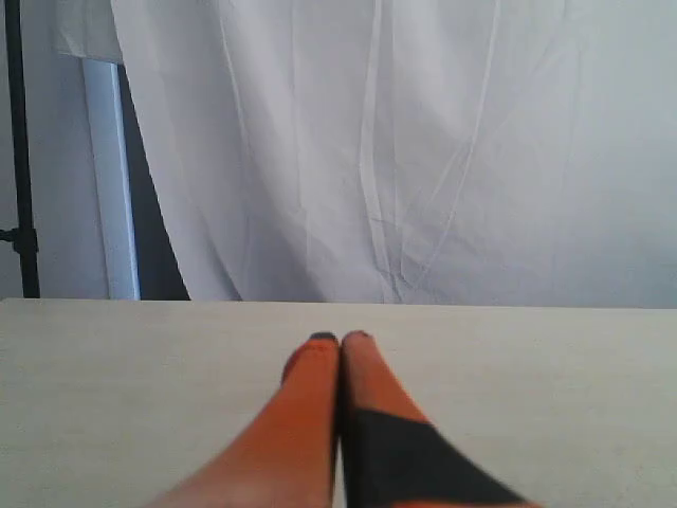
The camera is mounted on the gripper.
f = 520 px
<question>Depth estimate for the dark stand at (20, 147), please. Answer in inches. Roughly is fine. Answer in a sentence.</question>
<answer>The distance from the camera to the dark stand at (20, 147) is 32 inches.</answer>
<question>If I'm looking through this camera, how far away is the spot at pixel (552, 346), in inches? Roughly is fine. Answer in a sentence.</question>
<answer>Looking through the camera, the spot at pixel (552, 346) is about 23 inches away.</answer>
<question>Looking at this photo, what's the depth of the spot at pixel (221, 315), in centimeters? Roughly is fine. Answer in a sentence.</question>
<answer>The z-distance from the camera to the spot at pixel (221, 315) is 64 centimeters.</answer>
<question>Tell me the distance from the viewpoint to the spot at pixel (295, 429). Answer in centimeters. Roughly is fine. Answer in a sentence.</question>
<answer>Seen from the camera, the spot at pixel (295, 429) lies at a depth of 8 centimeters.</answer>
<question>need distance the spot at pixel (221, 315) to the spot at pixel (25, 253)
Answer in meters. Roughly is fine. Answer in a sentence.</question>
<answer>The distance from the spot at pixel (221, 315) to the spot at pixel (25, 253) is 0.43 meters.</answer>
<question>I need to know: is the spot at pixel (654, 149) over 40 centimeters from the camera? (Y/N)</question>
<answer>Y</answer>
